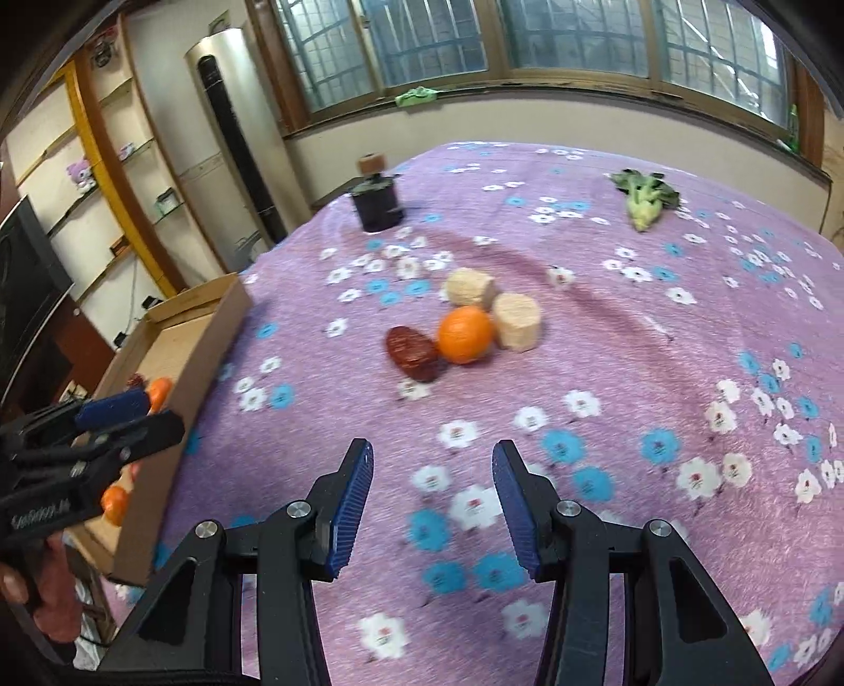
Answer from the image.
From this vantage point, how far off is the orange at (464, 335), in centimeters? Just the number.
18.9
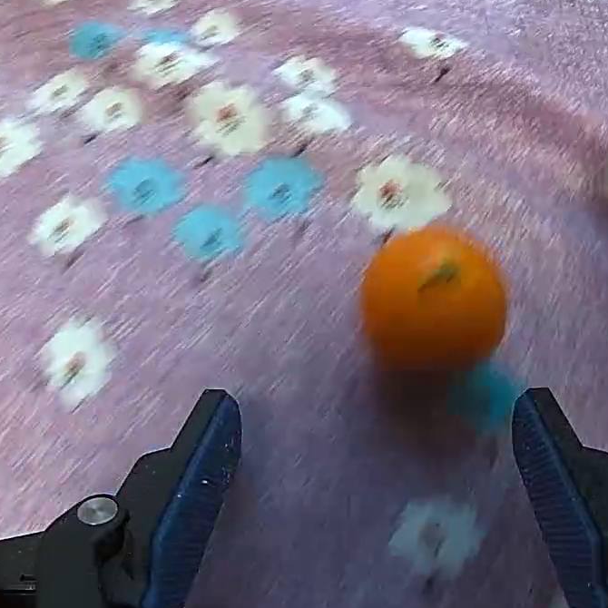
From this vantage point, how far off is the orange at (433, 298), in centimeters? Just the number.
12.3
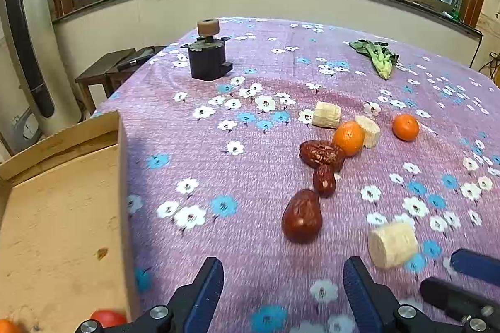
From this vantage point, how far off is the cardboard tray at (120, 189), in centimeters? Just the number.
16.3
